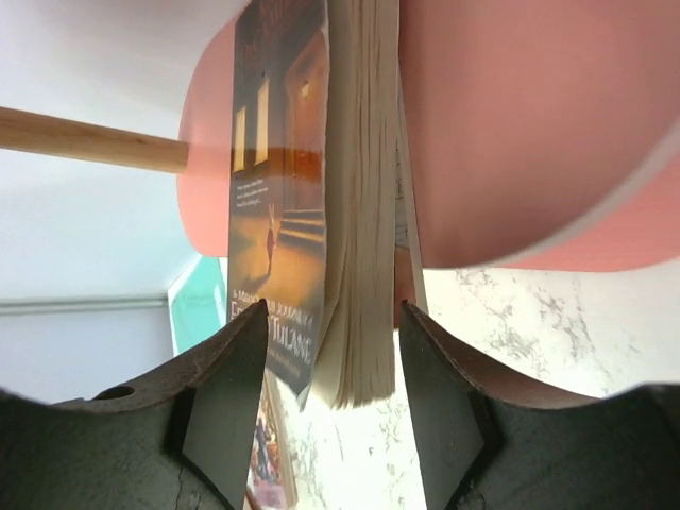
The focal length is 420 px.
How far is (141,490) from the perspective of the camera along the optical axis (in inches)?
2.37

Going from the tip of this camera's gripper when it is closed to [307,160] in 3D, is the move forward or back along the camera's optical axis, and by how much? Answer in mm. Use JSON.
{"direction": "forward", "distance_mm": 21}

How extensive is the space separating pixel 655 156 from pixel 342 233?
0.316ft

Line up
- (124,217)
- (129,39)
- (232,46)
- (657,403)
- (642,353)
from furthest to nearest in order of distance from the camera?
(124,217) > (129,39) > (232,46) > (642,353) > (657,403)

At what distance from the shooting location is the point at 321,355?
0.16 m

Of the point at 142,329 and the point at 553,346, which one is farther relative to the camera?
the point at 142,329

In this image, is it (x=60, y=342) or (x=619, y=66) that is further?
(x=60, y=342)

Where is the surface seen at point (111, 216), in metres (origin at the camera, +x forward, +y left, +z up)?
(0.650, 0.358, 0.063)

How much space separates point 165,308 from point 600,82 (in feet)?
3.61

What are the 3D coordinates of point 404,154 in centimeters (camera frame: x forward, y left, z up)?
(16.3, -2.6, 4.0)

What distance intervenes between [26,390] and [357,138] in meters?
0.99

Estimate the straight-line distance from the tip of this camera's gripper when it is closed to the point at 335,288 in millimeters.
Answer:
11

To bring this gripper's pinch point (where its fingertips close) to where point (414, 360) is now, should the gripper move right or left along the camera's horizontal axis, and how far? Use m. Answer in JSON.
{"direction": "right", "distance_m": 0.025}

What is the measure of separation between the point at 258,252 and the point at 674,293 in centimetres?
25.4

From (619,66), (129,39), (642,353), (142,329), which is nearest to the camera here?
(619,66)

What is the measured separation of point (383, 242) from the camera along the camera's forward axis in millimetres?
160

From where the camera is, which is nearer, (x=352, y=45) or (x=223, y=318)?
(x=352, y=45)

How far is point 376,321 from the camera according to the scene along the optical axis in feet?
0.52

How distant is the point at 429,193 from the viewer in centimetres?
15.8

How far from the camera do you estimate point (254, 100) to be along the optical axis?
22.6 cm

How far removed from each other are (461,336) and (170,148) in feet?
1.01

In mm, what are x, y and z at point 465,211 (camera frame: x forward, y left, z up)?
(147, -45, 16)

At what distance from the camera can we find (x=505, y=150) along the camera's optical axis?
0.14m

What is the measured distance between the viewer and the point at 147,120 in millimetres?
474

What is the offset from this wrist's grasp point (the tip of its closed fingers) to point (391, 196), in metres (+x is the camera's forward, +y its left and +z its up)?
(0.012, -0.023, 0.044)

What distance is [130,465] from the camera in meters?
0.06

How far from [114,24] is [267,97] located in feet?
0.81
